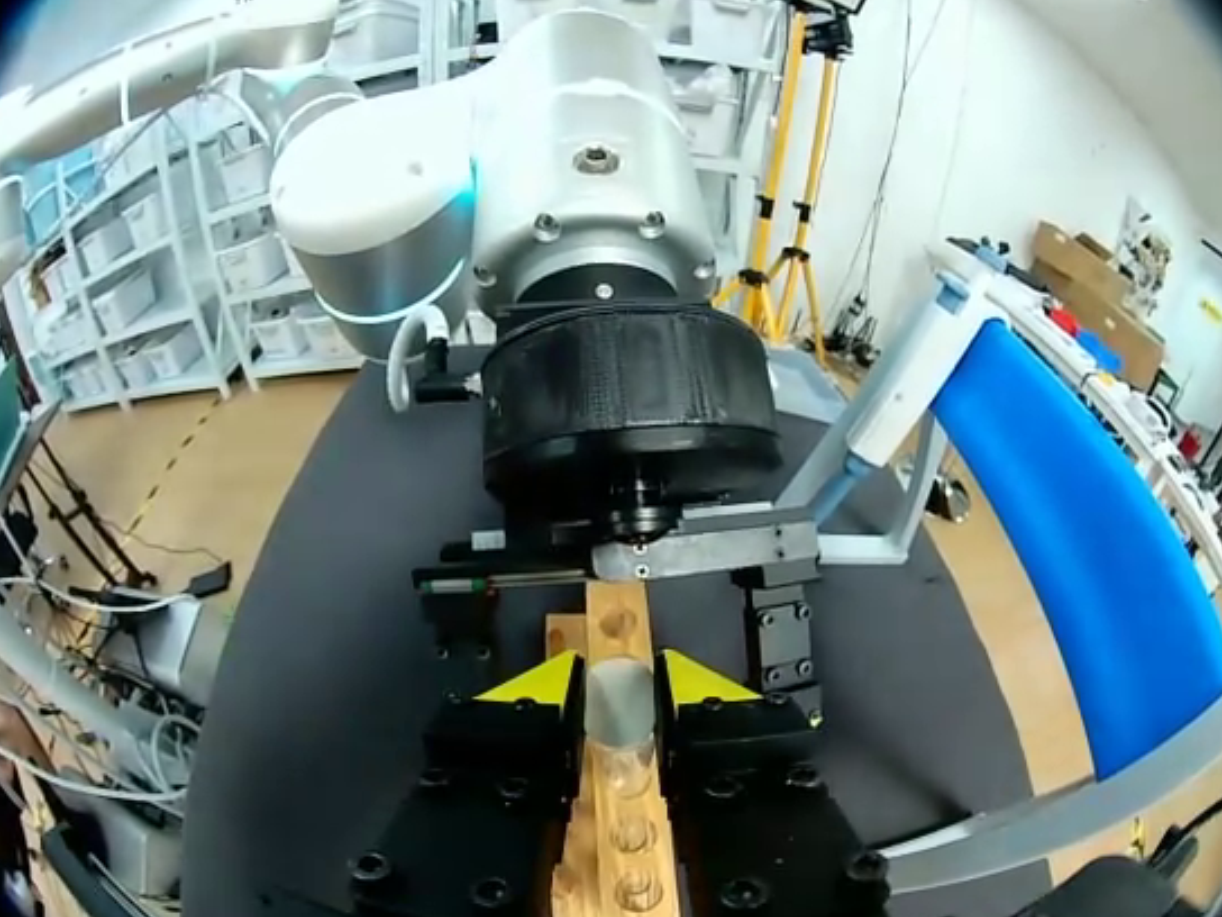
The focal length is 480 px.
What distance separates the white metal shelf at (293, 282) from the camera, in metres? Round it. 1.54 m
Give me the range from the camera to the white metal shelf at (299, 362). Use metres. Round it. 1.82 m
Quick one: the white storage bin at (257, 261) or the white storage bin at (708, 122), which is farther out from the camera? The white storage bin at (257, 261)
